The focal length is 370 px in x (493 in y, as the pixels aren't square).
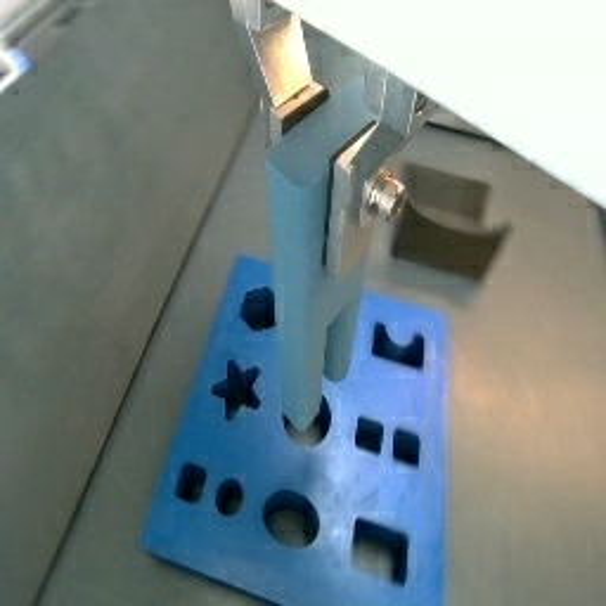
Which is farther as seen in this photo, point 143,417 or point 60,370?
point 143,417

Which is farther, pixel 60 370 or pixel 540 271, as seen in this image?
pixel 540 271

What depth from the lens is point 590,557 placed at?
0.332 m

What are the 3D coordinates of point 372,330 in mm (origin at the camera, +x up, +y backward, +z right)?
(-18, -370, 77)

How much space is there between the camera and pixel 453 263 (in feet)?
1.510

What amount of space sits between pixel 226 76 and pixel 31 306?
1.231 ft

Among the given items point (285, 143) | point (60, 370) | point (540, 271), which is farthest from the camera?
point (540, 271)

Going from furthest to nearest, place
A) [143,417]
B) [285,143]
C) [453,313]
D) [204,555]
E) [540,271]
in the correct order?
[540,271]
[453,313]
[143,417]
[204,555]
[285,143]

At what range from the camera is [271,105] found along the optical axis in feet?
0.401

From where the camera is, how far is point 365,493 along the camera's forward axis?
0.990ft

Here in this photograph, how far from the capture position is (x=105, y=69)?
405mm

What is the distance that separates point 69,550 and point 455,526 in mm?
345

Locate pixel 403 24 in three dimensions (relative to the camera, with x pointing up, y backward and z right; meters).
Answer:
(0.043, -0.076, 0.022)

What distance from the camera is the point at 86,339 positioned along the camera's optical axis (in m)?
0.355

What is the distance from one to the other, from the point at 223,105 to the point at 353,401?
39.3 cm

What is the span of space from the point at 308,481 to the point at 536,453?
0.242 m

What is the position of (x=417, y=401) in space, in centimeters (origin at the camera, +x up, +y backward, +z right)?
(-6.6, -33.8, 11.2)

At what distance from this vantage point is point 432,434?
32.5 cm

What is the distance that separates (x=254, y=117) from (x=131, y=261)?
302 mm

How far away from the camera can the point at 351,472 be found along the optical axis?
0.309 metres

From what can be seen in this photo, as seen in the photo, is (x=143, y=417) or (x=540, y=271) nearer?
(x=143, y=417)

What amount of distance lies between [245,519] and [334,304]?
0.183 metres

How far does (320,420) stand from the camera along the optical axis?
1.182 feet
